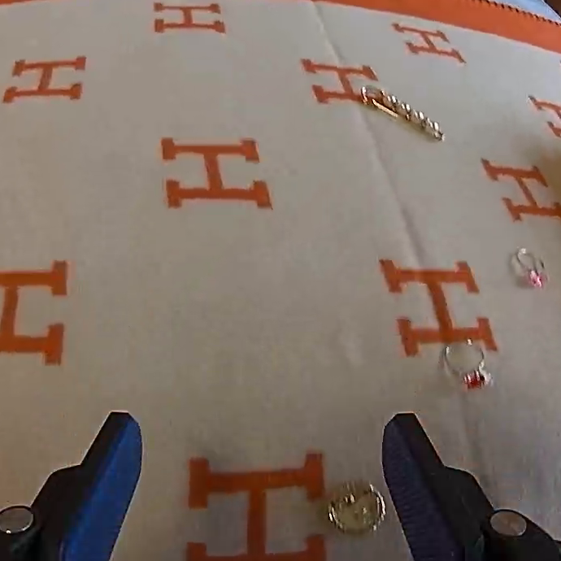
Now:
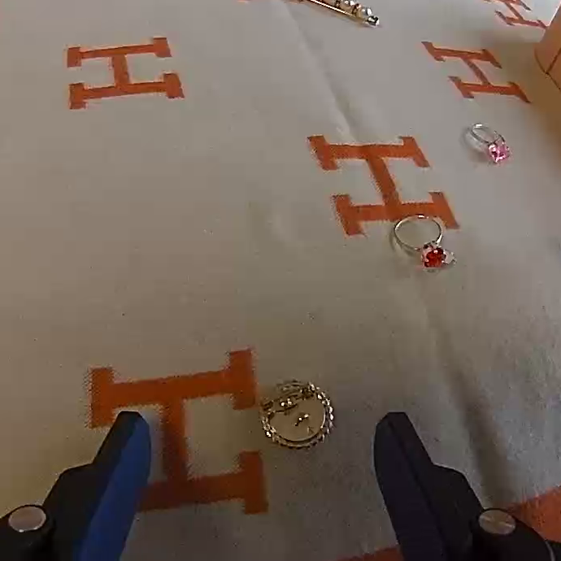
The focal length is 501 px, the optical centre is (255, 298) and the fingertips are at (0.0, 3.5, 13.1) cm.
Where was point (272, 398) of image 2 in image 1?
[338, 493]
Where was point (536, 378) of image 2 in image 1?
[546, 483]
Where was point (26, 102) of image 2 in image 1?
[123, 191]
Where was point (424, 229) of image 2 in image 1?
[470, 353]
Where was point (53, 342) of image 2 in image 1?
[156, 432]
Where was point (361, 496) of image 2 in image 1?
out of view
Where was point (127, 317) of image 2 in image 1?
[222, 417]
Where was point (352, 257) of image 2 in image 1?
[409, 375]
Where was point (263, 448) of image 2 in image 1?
[326, 532]
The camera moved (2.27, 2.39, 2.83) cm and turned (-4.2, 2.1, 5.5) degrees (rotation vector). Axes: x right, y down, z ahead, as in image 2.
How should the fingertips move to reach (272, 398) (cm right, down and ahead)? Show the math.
Same point in image 1: (338, 493)
Lens distortion: too large to triangulate
Depth ≈ 13.5 cm
Right of the camera = (x - centre x) · depth / focal length = (272 - 255) · 13.5 / 501 = 0.5 cm
Down from the camera = (y - centre y) · depth / focal length = (398 - 298) · 13.5 / 501 = 2.7 cm
Offset = (right, down, depth) - fingertips = (0.5, 2.7, 13.5) - (0.0, 3.5, 13.1) = (0.5, -0.8, 0.4) cm
Between the fingers? maybe
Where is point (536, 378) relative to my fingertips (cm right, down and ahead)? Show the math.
Same point in image 1: (546, 483)
Lens distortion: too large to triangulate
Depth ≈ 14.6 cm
Right of the camera ≈ 9.3 cm
Down from the camera ≈ 2.7 cm
Offset = (right, down, depth) - fingertips = (9.3, 2.7, 14.6) - (0.0, 3.5, 13.1) = (9.3, -0.8, 1.5) cm
Between the fingers? no
